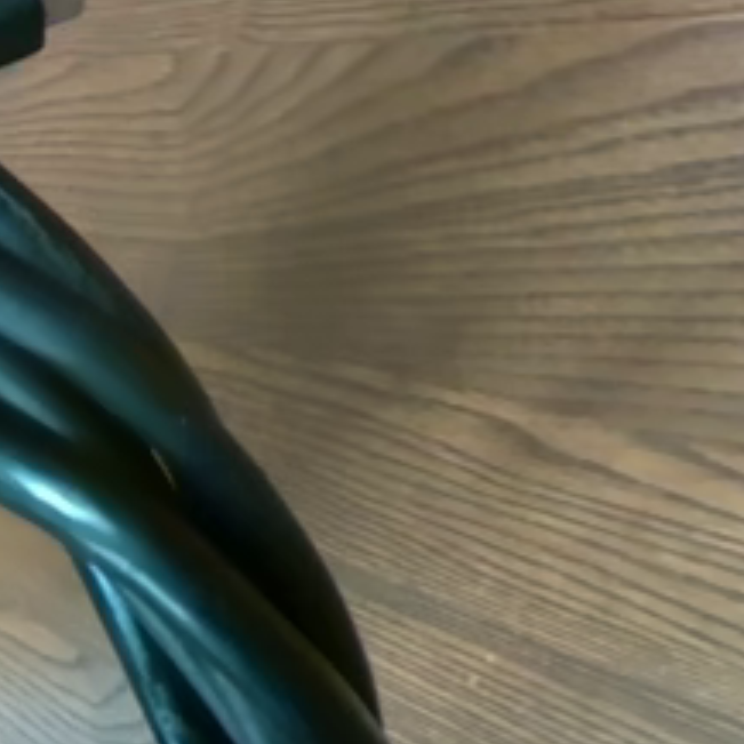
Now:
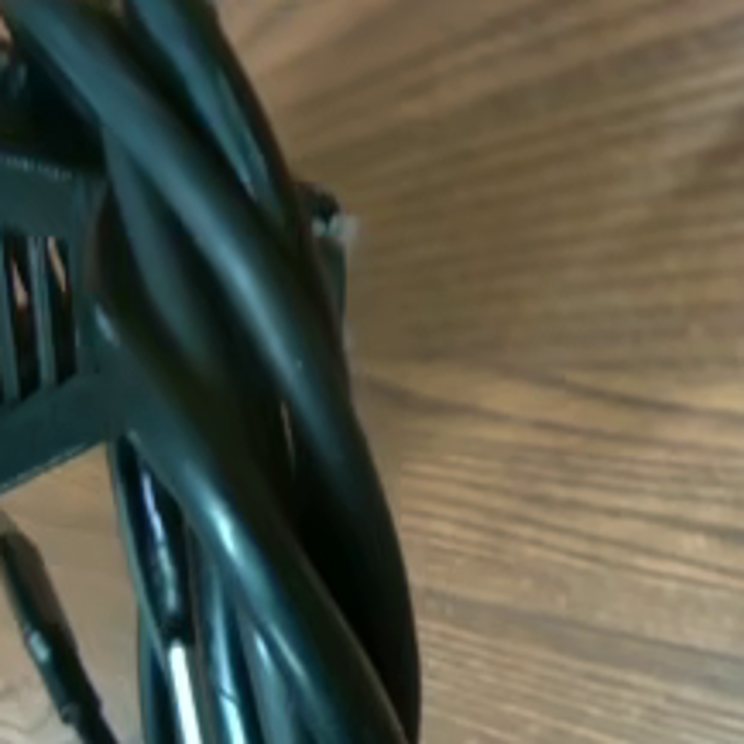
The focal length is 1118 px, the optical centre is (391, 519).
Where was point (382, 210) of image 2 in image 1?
[544, 257]
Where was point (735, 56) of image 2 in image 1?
out of view
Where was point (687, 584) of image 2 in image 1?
out of view
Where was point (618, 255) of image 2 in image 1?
out of view
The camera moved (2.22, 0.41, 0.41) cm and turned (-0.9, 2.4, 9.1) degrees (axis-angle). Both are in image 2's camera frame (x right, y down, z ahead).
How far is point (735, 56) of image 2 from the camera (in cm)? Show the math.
Same point in image 1: out of view, so can't triangulate
Depth ≈ 27.8 cm
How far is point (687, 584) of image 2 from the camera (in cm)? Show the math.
Same point in image 1: out of view, so can't triangulate
Depth ≈ 30.4 cm
